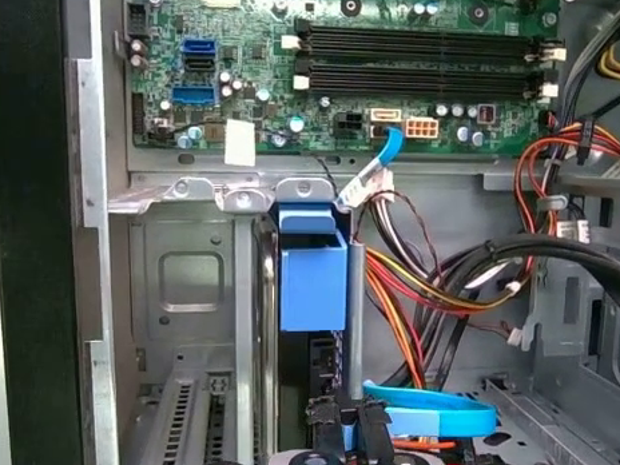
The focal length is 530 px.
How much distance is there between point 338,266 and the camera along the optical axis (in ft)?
0.539

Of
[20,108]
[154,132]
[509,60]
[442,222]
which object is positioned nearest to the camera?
[20,108]

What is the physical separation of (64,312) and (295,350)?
0.070 metres

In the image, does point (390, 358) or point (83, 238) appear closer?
point (83, 238)

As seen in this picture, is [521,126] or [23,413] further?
[521,126]

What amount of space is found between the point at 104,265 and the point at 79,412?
4.1 cm

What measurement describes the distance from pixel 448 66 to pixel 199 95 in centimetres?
13.9

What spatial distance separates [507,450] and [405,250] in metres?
0.114

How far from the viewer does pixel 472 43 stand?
296 mm

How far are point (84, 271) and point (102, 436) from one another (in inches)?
1.90

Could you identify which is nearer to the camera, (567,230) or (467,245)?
(567,230)

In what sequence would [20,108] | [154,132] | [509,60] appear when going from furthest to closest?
[509,60] > [154,132] > [20,108]

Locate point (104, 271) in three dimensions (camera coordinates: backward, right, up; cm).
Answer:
(-14.6, -5.7, -1.1)

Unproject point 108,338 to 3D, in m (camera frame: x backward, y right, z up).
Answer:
(-0.148, -0.056, -0.030)

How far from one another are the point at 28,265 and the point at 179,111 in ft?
0.532

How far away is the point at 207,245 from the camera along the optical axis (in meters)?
0.310

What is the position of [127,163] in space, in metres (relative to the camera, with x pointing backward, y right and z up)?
(-0.287, -0.099, 0.037)

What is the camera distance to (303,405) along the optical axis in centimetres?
17.3

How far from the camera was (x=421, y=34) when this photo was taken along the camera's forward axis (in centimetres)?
29.2

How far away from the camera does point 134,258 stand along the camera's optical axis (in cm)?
30.4

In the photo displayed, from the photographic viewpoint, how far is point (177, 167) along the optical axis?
0.961 feet

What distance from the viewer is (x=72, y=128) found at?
0.445ft

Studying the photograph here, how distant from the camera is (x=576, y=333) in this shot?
11.34 inches
